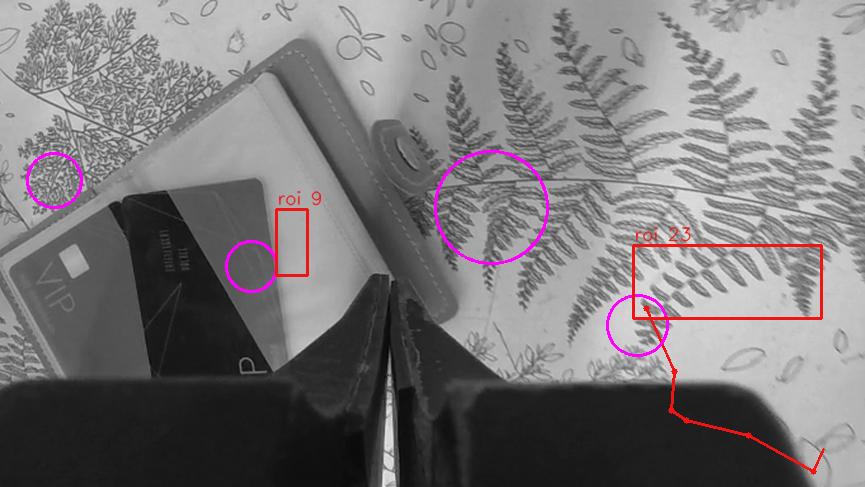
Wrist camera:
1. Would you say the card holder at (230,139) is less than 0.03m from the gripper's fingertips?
No.
